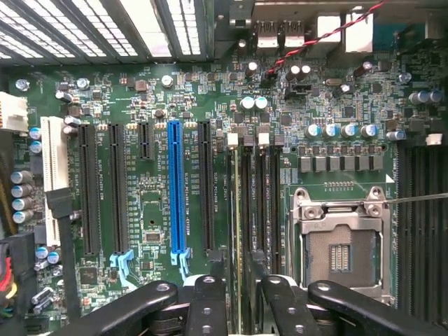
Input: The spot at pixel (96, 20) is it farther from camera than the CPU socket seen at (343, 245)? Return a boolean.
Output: False
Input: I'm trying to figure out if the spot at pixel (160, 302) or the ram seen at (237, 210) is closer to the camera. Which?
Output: The spot at pixel (160, 302)
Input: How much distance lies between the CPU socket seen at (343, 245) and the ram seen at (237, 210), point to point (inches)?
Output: 3.3 inches
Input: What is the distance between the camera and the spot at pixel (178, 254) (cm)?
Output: 19.1 centimeters
